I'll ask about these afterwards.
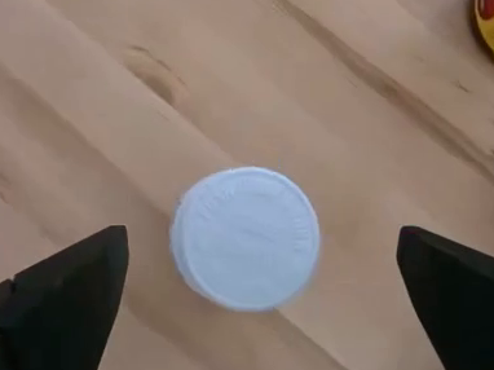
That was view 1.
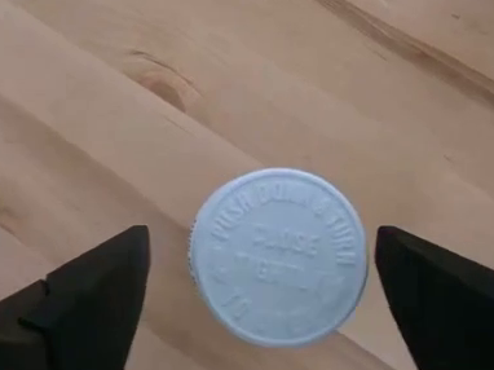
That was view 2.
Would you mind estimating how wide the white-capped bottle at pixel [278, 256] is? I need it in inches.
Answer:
about 1.7 inches
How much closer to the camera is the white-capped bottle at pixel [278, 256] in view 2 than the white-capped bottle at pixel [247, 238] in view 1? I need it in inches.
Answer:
1.0 inches
